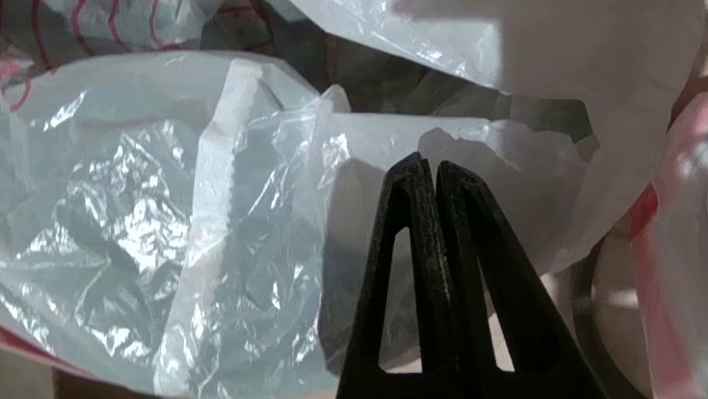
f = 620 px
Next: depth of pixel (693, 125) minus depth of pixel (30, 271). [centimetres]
How much farther pixel (693, 125) is than pixel (30, 271) from the camera: 15.6 cm.
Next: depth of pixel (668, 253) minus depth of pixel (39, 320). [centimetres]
How much farther pixel (668, 253) is than pixel (39, 320) from the camera: 15.5 cm.
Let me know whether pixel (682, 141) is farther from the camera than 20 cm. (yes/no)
Yes
